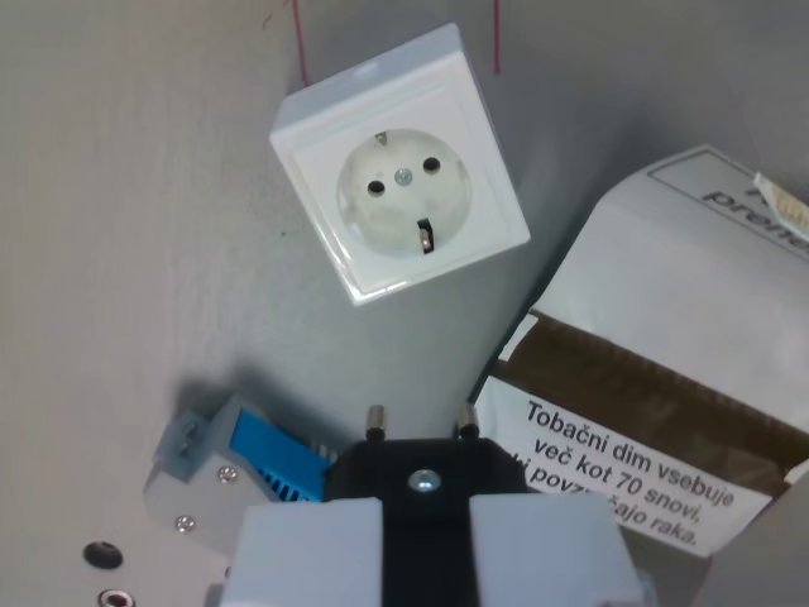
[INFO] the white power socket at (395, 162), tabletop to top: 2in
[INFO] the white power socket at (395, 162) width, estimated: 2in
